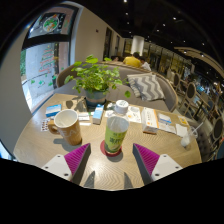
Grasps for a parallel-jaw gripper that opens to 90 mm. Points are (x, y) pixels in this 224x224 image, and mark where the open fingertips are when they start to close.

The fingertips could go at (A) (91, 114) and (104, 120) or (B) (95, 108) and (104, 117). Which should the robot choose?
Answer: A

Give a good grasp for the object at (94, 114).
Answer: [[91, 115], [105, 117]]

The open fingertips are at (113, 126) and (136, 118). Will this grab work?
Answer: No

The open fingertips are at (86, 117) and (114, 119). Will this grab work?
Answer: No

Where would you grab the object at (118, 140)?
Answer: [[106, 115], [132, 116]]

